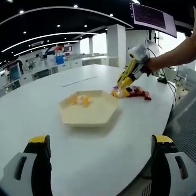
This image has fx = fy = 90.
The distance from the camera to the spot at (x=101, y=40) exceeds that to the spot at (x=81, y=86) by 4358 millimeters.
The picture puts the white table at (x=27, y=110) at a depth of 320 millimeters.
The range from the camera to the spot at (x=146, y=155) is 145 millimeters.
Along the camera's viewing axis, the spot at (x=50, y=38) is 4382 millimeters out.
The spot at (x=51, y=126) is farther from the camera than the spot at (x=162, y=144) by 180 millimeters.
